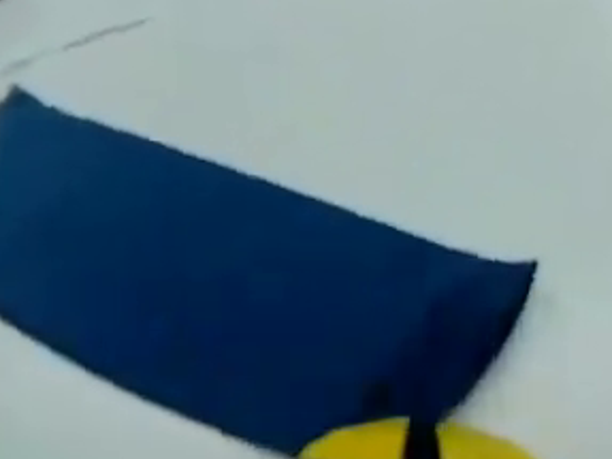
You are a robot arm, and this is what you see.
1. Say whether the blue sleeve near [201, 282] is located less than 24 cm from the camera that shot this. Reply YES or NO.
YES
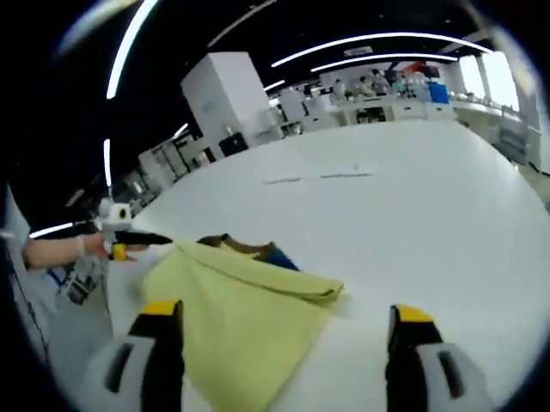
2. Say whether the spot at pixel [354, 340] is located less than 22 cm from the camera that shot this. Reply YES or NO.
YES
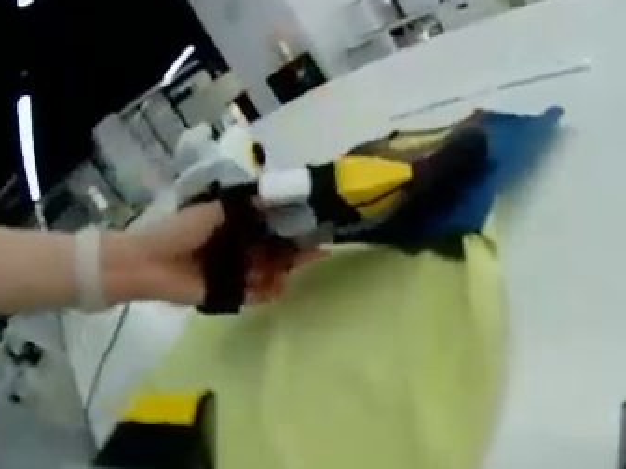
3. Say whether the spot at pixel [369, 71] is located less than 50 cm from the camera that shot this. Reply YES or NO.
NO
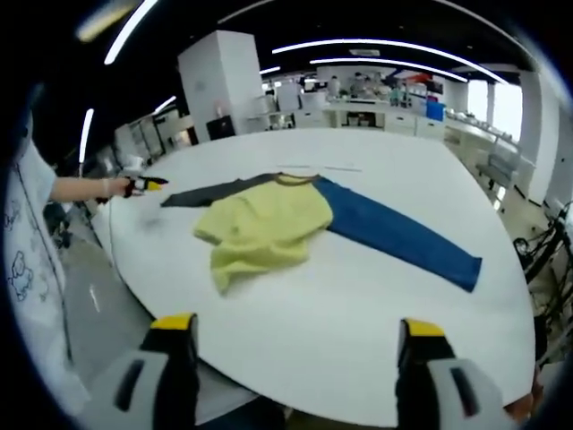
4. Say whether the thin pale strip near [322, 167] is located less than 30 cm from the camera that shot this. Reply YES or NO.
NO
